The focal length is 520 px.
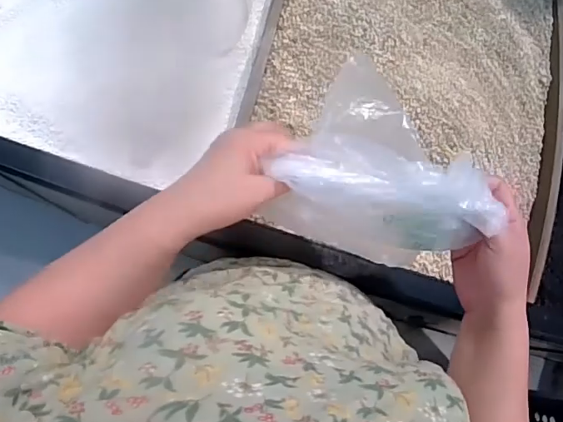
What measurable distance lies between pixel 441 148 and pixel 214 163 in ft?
1.064

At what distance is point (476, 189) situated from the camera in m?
0.390

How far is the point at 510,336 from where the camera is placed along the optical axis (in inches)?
15.83

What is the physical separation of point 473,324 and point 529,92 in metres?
0.383

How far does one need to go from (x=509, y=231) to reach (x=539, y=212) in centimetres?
25.7

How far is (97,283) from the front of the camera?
37.4cm

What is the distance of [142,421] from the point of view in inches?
8.64

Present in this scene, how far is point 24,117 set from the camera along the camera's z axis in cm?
54.9

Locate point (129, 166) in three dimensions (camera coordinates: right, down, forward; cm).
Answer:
(-17.3, -5.0, 56.9)

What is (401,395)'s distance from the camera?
11.76 inches

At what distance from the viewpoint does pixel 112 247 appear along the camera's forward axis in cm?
38.1

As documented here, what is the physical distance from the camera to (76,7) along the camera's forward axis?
21.69 inches

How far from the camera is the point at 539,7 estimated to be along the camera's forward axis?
2.166ft

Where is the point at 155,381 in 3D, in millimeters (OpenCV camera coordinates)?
(-60, 88, 247)

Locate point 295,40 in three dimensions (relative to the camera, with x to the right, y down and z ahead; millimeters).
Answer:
(22, -203, 600)
